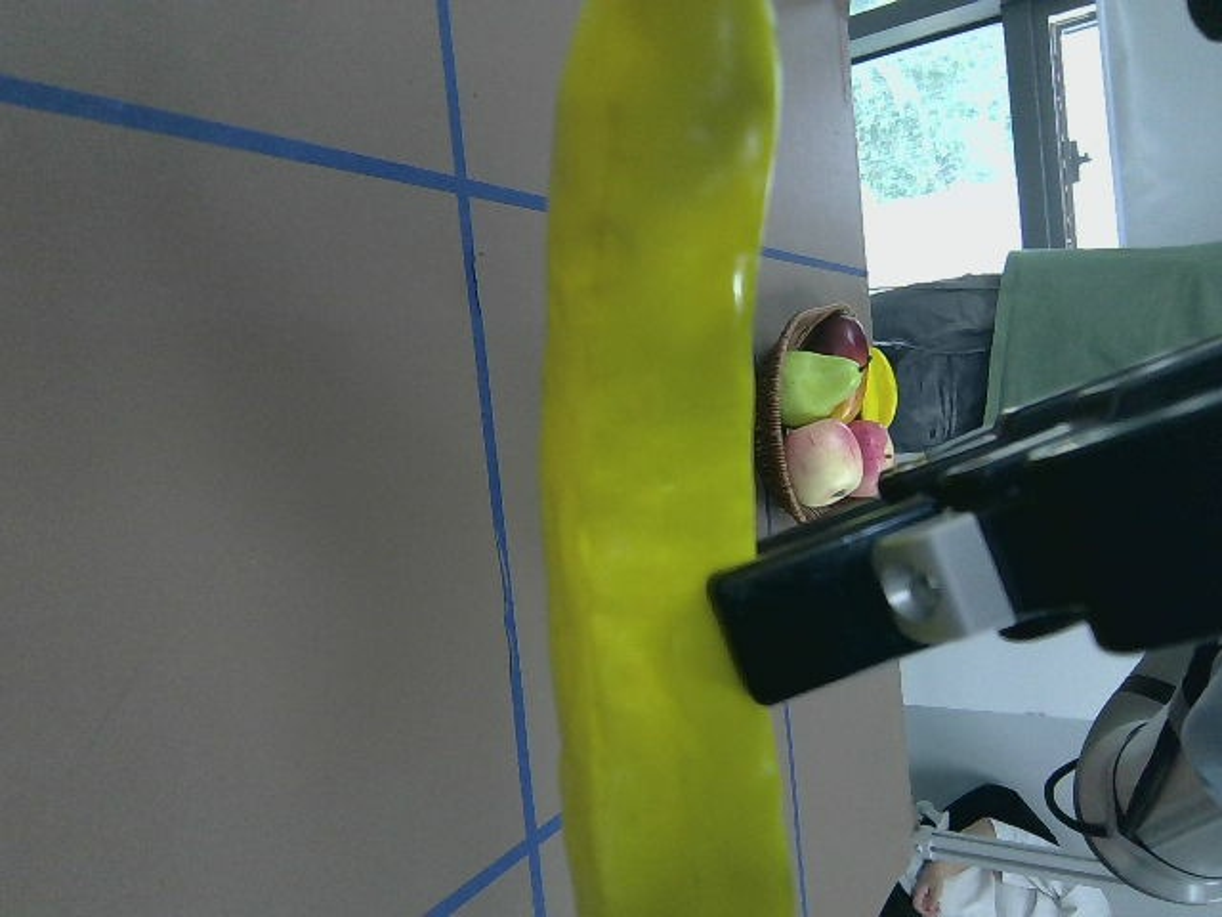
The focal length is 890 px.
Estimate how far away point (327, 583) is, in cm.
42.6
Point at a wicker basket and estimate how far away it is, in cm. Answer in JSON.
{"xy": [770, 430], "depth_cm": 82.3}
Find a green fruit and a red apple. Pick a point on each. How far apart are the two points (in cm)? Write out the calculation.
Green fruit: pixel (816, 381), depth ≈ 82.3 cm
Red apple: pixel (821, 449), depth ≈ 82.8 cm
Gap across the image ≈ 6.4 cm
Depth gap = 82.8 - 82.3 = 0.5 cm
Total distance = √(gap across the image² + depth gap²) = √(6.4² + 0.5²) = 6.4 cm
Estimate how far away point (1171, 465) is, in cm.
10.6
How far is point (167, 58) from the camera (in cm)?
37.1
